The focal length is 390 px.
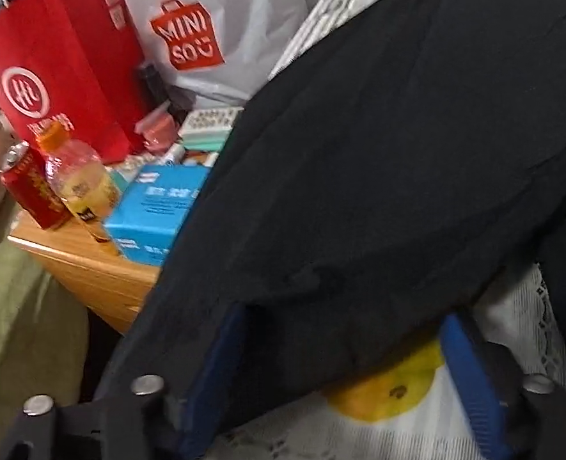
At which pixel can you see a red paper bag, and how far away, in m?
(61, 70), 0.380 m

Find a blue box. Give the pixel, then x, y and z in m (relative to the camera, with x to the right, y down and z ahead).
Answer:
(157, 210), at (-0.110, -0.015, 0.329)

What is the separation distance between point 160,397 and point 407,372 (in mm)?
71

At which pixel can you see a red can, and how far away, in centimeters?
(29,185), 39.0 centimeters

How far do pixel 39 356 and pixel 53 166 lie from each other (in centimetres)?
39.9

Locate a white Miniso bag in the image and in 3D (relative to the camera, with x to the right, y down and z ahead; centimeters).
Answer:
(208, 6), at (-8.9, -23.8, 37.1)

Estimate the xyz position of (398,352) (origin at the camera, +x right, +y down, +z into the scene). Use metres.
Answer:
(0.034, 0.038, 0.112)

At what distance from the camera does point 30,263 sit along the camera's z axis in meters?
0.545

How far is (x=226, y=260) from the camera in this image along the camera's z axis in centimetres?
12.7

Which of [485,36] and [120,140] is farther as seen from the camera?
[120,140]

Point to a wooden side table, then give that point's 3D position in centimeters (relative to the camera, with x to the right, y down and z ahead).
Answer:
[93,268], at (-21.3, 4.4, 40.1)

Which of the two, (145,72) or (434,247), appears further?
(145,72)

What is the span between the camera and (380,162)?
0.132 metres

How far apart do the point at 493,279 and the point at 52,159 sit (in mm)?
340

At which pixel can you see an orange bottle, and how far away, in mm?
[80,185], 326 mm

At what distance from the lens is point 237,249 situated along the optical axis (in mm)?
128

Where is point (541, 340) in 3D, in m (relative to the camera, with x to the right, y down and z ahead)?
(0.079, 0.036, 0.100)

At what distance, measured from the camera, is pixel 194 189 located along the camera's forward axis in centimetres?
32.9

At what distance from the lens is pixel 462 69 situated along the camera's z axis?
5.55 inches

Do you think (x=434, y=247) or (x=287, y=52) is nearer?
(x=434, y=247)

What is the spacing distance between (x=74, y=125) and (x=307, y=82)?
0.385 metres

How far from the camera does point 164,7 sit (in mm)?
384

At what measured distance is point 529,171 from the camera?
0.342ft
